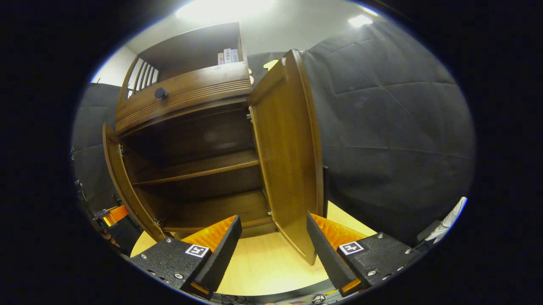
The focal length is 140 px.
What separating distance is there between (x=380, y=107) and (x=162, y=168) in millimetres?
1202

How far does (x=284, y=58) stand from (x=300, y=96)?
70 mm

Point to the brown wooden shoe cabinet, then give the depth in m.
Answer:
(182, 91), 0.303 m

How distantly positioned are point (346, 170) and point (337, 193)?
0.225 m

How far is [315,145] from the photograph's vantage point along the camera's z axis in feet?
0.472

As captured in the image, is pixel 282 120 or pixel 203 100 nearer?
pixel 282 120

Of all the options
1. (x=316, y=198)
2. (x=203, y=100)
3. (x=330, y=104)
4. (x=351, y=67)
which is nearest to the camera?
(x=316, y=198)

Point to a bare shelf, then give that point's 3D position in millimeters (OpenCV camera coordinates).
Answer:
(199, 167), at (-281, 51, 467)

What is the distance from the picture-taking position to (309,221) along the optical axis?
0.125 meters

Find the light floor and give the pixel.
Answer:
(258, 262)

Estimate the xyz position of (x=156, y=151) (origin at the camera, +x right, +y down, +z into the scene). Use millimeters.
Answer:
(-703, -27, 592)

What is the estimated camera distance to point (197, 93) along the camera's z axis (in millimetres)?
319

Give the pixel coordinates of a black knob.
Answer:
(161, 93)

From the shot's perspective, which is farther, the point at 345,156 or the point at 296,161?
the point at 345,156

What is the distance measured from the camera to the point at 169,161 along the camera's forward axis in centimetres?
65.2

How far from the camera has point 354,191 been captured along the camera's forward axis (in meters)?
0.723

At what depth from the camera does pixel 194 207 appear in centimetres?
62.1

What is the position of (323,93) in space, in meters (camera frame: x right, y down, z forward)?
(0.377, -0.517, 0.846)

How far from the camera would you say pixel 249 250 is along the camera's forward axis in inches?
16.64

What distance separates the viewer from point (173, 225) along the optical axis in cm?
41.5

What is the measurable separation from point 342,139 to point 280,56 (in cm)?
111.1
